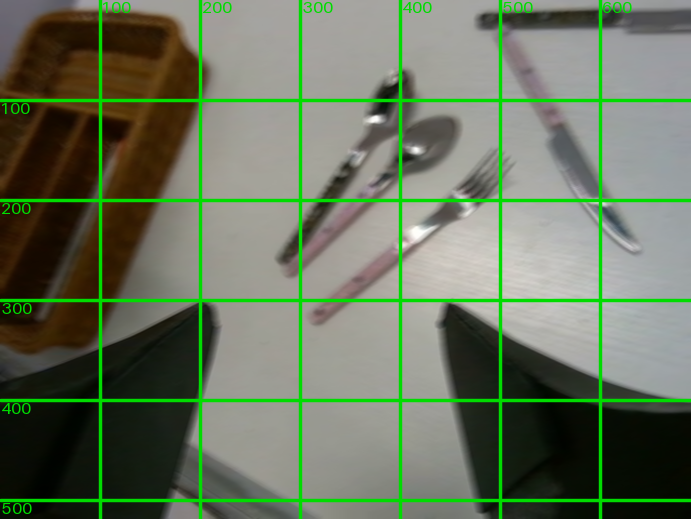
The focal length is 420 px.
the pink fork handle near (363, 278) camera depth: 15 inches
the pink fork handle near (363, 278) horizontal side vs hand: right
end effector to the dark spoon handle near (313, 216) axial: 8 inches
